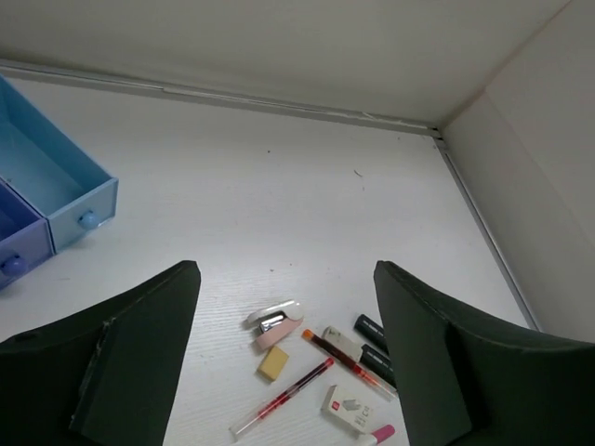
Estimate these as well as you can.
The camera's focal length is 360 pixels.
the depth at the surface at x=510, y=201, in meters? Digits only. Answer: 0.737
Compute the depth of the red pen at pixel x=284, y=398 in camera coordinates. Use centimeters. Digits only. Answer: 39.6
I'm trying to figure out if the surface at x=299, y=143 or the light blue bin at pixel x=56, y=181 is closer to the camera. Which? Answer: light blue bin at pixel x=56, y=181
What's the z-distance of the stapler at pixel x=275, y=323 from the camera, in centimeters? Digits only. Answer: 42.1
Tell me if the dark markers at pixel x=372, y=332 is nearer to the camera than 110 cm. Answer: yes
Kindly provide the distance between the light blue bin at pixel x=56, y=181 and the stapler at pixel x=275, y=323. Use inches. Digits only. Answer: 11.6
